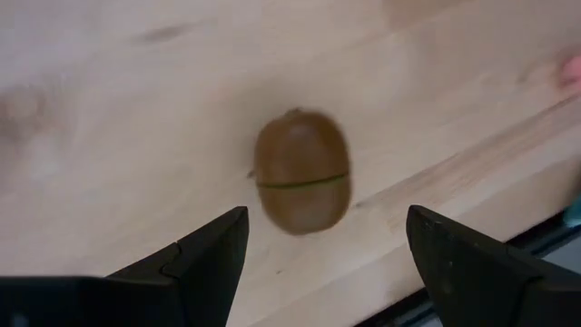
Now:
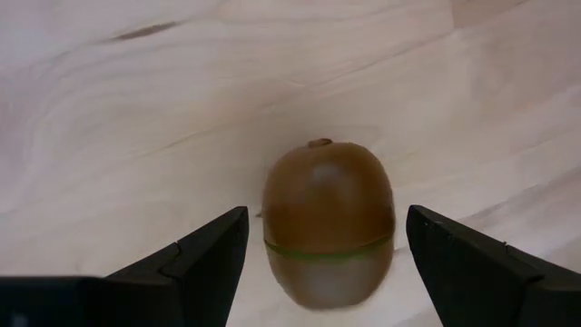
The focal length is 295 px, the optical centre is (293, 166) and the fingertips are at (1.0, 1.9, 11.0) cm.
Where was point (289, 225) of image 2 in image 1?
[272, 166]
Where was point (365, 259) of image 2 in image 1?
[330, 187]
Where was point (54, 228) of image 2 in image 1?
[92, 188]
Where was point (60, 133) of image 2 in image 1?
[99, 111]
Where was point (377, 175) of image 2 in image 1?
[337, 131]
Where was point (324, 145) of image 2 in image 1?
[298, 112]
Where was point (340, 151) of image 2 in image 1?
[310, 115]
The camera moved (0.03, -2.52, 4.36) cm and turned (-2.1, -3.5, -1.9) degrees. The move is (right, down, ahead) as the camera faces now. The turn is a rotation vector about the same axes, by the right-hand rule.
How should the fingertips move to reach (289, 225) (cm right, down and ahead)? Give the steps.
Same point in image 1: (272, 166)
Lens distortion: small
Corrected for the turn = (272, 166) rotated by (2.1, 3.5, 1.9) degrees = (290, 155)
Disparity in y = 155 − 225 = -70 px
Pixels from centre = 155 − 166 = -11 px
Depth = (focal length × move down − pixels from centre × move ahead) ÷ disparity = (295 × (-2.52) − (-11) × 4.36) ÷ (-70) = (-743.4 − (-47.96)) ÷ (-70) = -695.44 ÷ (-70) = 9.9 cm
Right of the camera = (x − centre x) × depth ÷ focal length = (289 − 293) × 9.9 ÷ 295 = -0.1 cm
Down from the camera = (y − centre y) × depth ÷ focal length = (225 − 166) × 9.9 ÷ 295 = 2.0 cm
Offset = (right, down, depth) − fingertips = (-0.1, 2.0, 9.9) − (1.0, 1.9, 11.0) = (-1.1, 0.1, -1.1) cm
Between the fingers? yes
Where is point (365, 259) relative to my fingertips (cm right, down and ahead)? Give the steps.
Same point in image 1: (330, 187)
Lens distortion: small
Corrected for the turn = (330, 187) rotated by (2.1, 3.5, 1.9) degrees = (348, 178)
Disparity in y = 178 − 259 = -81 px
Pixels from centre = 178 − 166 = 12 px
Depth = (focal length × move down − pixels from centre × move ahead) ÷ disparity = (295 × (-2.52) − 12 × 4.36) ÷ (-81) = (-743.4 − 52.32) ÷ (-81) = -795.72 ÷ (-81) = 9.8 cm
Right of the camera = (x − centre x) × depth ÷ focal length = (365 − 293) × 9.8 ÷ 295 = 2.4 cm
Down from the camera = (y − centre y) × depth ÷ focal length = (259 − 166) × 9.8 ÷ 295 = 3.1 cm
Offset = (right, down, depth) − fingertips = (2.4, 3.1, 9.8) − (1.0, 1.9, 11.0) = (1.4, 1.2, -1.2) cm
Between the fingers? yes
